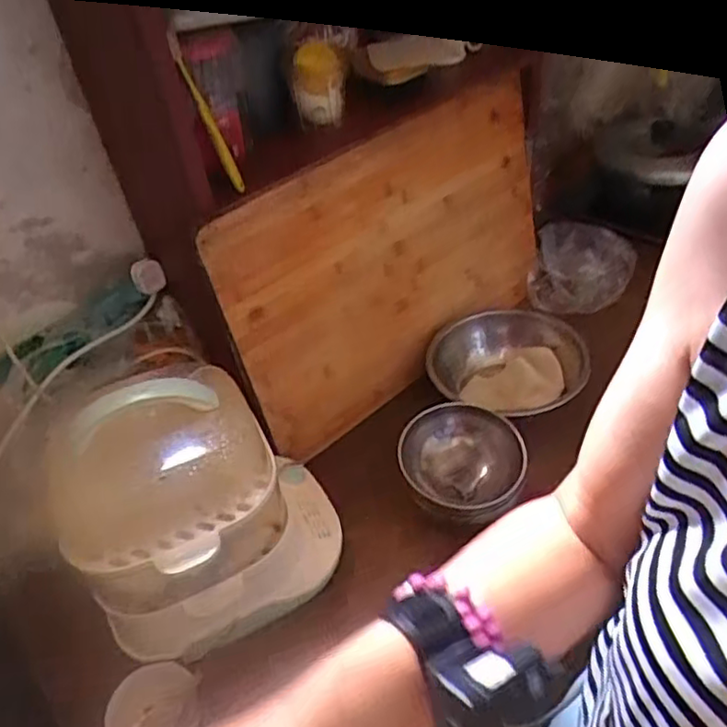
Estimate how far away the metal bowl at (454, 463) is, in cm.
83.5
